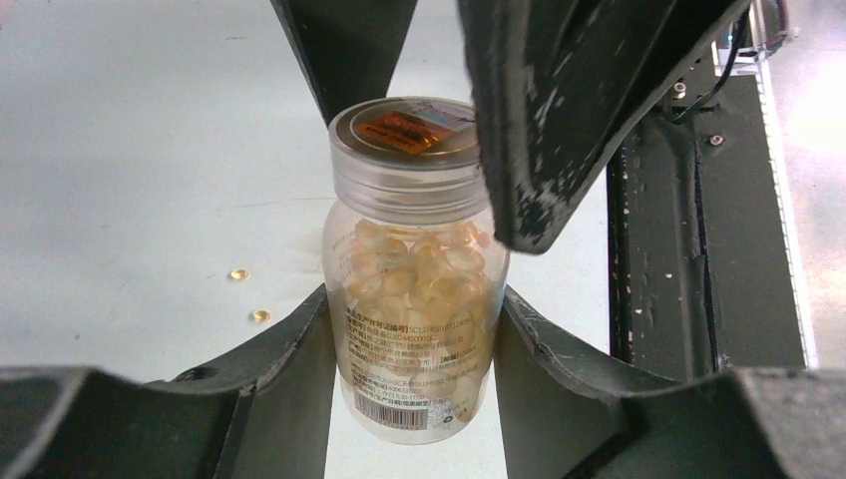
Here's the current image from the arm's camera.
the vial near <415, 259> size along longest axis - 0.10 meters
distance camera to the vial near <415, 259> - 0.10 meters
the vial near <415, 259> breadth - 0.05 meters
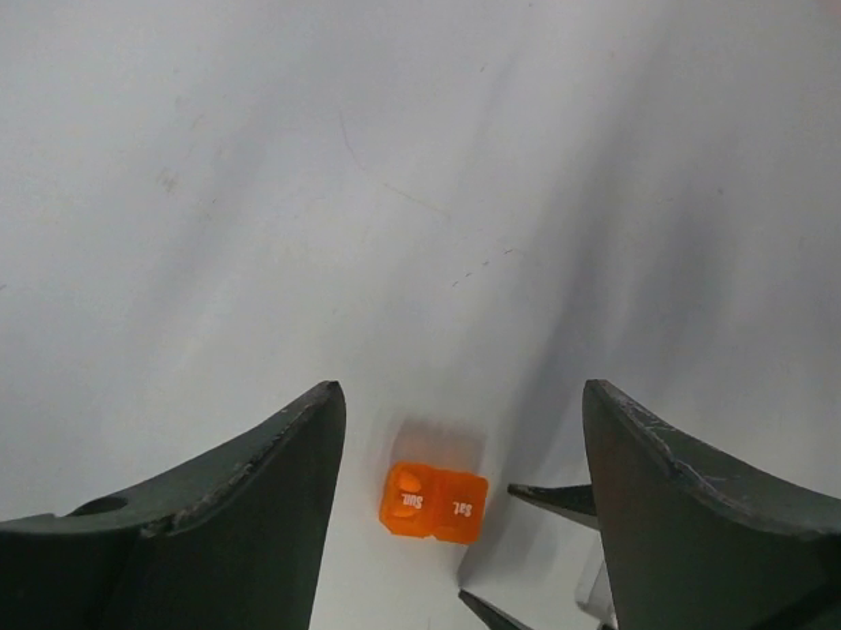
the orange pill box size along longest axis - 0.06 meters
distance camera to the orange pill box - 0.33 meters
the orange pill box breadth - 0.04 meters
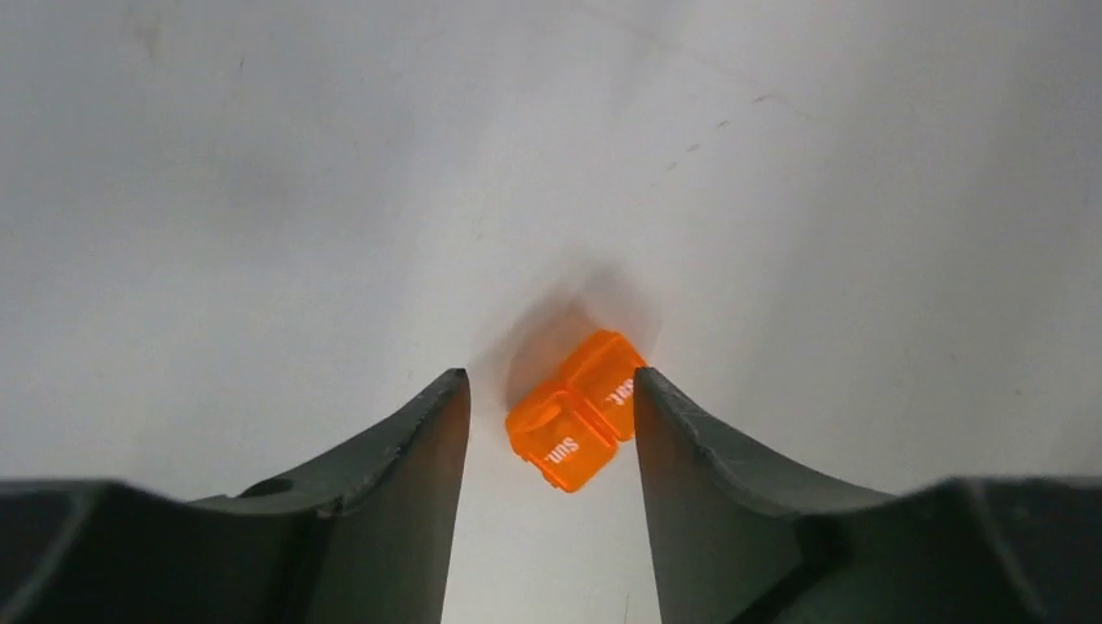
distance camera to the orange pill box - 0.21 meters
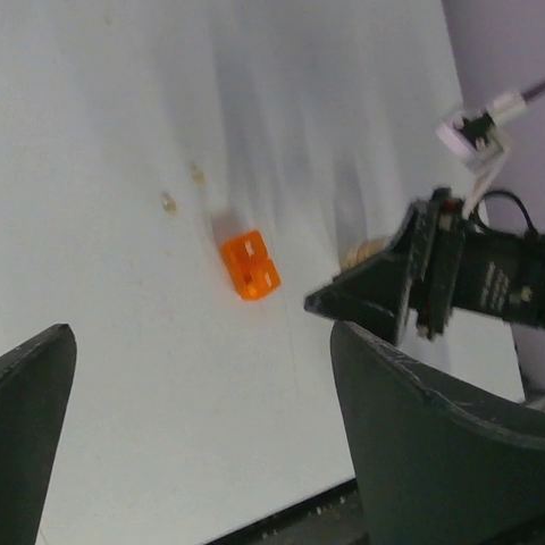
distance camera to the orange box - 0.44 meters
